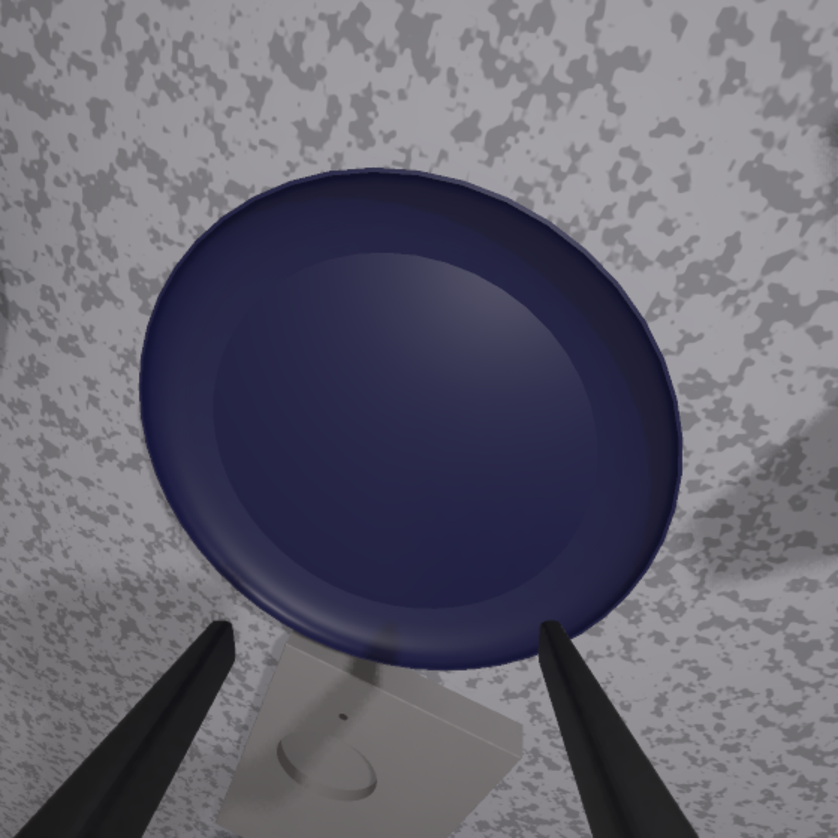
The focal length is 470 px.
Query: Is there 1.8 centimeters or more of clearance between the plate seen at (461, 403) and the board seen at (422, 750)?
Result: no
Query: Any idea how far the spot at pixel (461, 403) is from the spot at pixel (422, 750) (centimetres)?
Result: 16.5
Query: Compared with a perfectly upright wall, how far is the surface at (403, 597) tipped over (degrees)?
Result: 90
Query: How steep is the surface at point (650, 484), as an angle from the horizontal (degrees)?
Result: 28
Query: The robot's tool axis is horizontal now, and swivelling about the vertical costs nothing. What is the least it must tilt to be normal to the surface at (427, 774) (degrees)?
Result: 90
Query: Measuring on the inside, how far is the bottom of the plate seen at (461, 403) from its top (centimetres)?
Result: 1.1
